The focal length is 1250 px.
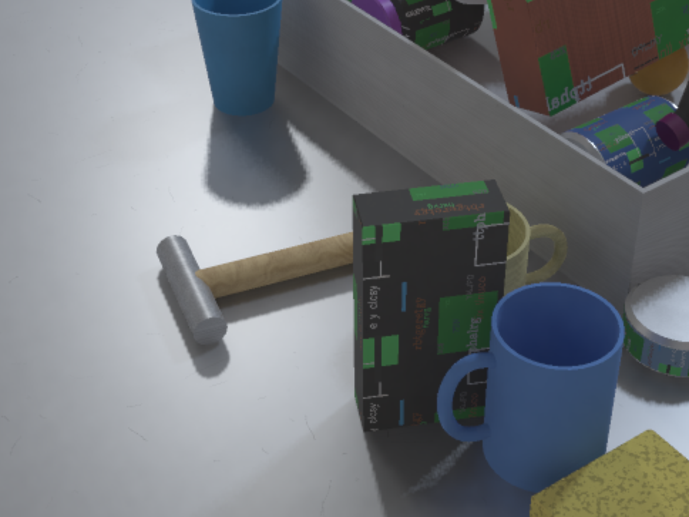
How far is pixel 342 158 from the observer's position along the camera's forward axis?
3.799 feet

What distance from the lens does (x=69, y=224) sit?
42.64 inches

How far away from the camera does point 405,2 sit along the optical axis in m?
1.24

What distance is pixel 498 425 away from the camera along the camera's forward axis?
0.83m

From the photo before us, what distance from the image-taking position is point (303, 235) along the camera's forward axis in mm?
1066

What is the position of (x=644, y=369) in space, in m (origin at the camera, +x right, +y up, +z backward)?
(0.223, -0.083, -0.931)

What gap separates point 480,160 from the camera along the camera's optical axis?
105.9 cm

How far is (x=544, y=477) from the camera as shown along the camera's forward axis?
2.723 feet

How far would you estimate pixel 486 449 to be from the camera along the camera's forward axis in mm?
860

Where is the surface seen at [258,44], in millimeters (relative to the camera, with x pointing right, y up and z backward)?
(-81, 200, -1167)

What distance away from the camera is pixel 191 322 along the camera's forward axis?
951 millimetres

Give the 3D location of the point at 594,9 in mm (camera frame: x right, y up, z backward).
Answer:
(221, 220, -1091)
